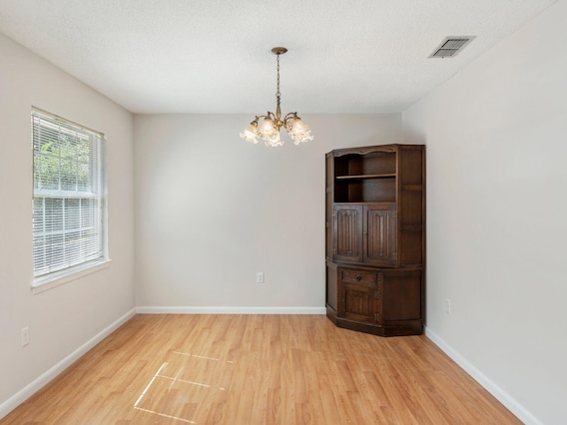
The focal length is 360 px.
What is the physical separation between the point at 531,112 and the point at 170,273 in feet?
13.3

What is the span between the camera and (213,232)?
4610 mm

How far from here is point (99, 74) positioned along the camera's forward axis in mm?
3127

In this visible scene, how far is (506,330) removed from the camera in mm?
2595

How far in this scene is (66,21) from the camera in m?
2.21

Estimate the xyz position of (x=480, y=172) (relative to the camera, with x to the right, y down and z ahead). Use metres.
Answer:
(1.57, -0.32, 2.92)

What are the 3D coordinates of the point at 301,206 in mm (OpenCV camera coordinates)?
(234, -83, 4637)

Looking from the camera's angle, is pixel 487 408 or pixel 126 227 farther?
pixel 126 227

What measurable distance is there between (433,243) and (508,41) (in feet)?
6.42

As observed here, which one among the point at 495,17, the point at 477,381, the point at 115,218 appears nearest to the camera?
the point at 495,17

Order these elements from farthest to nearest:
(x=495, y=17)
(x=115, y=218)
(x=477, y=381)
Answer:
(x=115, y=218), (x=477, y=381), (x=495, y=17)

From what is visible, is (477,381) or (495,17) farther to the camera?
(477,381)

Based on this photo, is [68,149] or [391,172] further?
[391,172]

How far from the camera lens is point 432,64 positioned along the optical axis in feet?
9.99

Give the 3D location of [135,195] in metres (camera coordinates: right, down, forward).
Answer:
(-1.92, -0.23, 4.58)

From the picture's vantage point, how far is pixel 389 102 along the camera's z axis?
13.7ft

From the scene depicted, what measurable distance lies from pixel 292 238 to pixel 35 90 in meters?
3.09

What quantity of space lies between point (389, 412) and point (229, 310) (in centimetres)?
259

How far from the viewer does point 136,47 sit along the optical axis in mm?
2585

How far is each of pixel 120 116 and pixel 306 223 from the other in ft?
8.59

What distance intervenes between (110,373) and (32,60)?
8.41 feet

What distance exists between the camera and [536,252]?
7.54 ft

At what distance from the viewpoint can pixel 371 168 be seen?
4406mm
